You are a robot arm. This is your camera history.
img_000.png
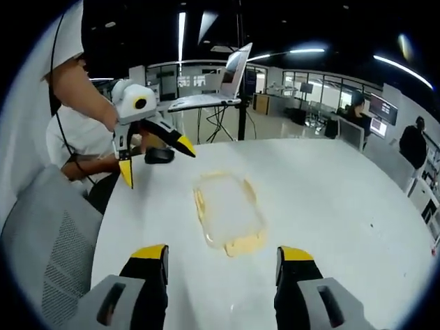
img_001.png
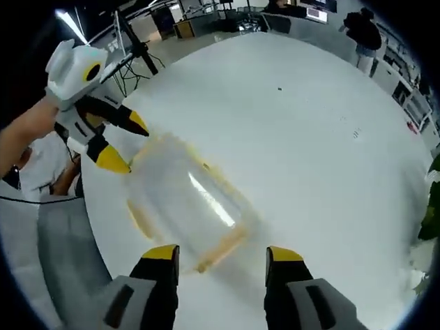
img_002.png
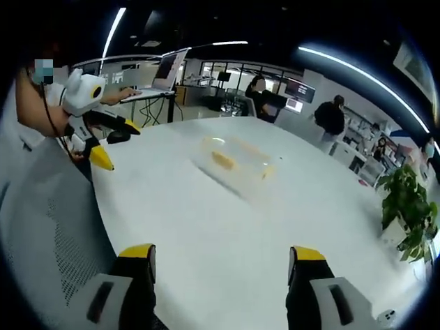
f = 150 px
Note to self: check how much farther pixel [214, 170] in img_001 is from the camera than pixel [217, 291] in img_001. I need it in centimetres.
Close to 8.7 centimeters.
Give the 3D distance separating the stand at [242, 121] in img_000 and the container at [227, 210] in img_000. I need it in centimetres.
roughly 57.0 centimeters
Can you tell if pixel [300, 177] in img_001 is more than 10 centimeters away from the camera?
Yes
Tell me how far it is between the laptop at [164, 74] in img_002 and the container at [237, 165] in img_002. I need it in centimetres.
approx 72.0 centimeters
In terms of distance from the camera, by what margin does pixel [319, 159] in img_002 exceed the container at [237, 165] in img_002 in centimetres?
38.9 centimeters more distance.
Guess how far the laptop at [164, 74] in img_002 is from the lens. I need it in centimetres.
67.0 centimeters or so.
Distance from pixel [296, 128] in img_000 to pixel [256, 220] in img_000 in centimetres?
approx 410.3 centimeters
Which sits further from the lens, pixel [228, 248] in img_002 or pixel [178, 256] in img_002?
I'd go with pixel [228, 248] in img_002.
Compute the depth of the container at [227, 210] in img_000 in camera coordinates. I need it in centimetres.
About 26.6 centimeters from the camera.
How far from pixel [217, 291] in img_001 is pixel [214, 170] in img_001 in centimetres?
About 19.5 centimeters.
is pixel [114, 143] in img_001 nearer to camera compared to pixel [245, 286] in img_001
No
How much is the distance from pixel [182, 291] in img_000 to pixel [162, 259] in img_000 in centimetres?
I'd say 11.8 centimeters.
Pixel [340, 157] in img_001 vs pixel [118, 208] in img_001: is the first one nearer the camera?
Yes
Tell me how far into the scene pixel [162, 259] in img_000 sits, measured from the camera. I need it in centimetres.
Approximately 7.7 centimeters.
